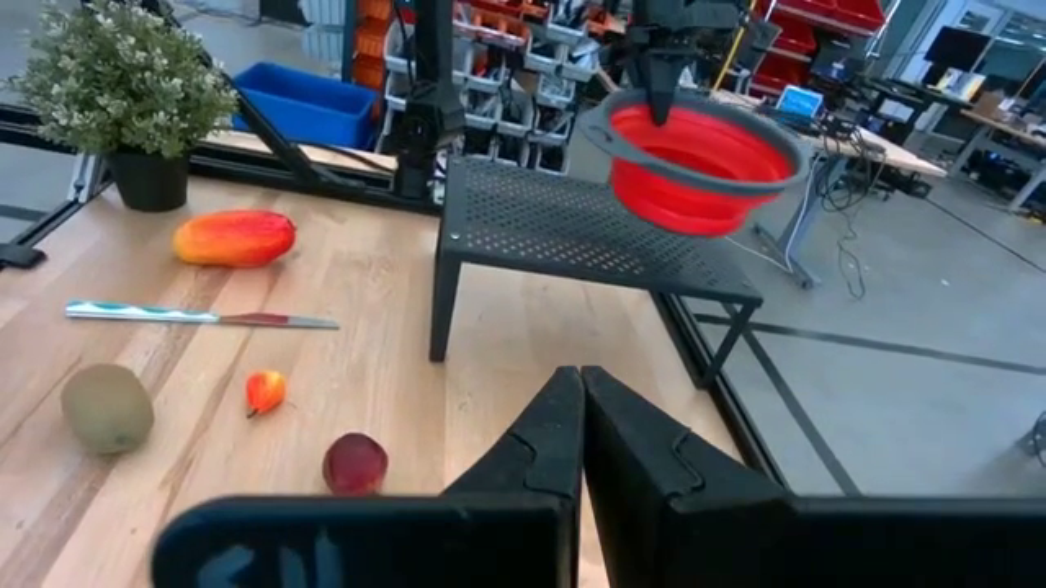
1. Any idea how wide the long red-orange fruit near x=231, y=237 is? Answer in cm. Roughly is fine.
6
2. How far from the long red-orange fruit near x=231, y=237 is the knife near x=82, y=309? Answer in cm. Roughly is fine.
14
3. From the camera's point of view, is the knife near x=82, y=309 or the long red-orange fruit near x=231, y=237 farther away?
long red-orange fruit
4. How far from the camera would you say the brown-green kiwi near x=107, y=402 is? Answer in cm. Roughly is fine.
36
